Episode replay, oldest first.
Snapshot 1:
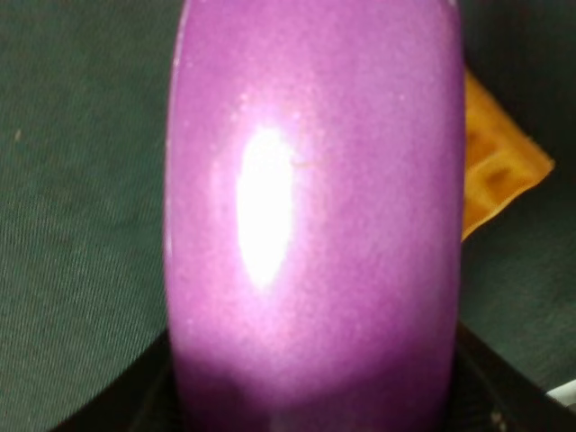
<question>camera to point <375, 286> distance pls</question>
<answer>Roughly 3.1 inches</answer>
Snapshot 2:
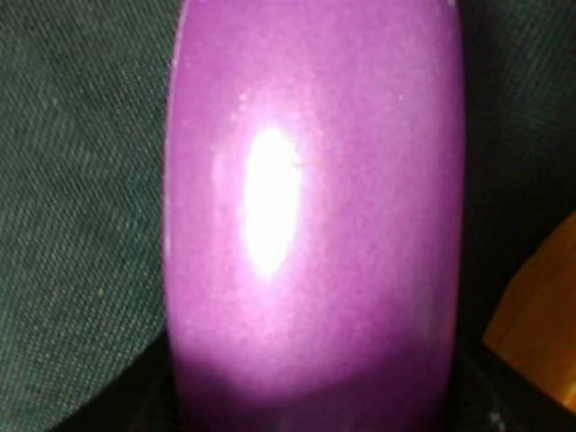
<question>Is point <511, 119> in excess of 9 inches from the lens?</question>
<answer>No</answer>
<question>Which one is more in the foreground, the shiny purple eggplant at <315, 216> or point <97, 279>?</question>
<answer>The shiny purple eggplant at <315, 216></answer>
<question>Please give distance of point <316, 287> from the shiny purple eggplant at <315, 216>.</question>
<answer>Roughly 0.4 inches</answer>
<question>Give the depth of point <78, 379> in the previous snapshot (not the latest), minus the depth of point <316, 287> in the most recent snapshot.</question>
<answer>10.2 inches</answer>
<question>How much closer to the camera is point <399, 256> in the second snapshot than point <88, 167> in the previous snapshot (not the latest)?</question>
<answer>8.1 inches</answer>
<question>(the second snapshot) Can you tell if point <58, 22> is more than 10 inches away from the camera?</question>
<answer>No</answer>
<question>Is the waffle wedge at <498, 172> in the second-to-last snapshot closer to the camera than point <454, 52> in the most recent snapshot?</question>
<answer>No</answer>
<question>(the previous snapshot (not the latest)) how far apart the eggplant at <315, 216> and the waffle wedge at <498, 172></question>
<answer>Roughly 8.7 inches</answer>
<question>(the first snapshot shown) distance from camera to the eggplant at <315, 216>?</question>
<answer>Roughly 3.0 inches</answer>
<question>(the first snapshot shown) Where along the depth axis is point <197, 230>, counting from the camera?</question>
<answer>Roughly 3.2 inches</answer>
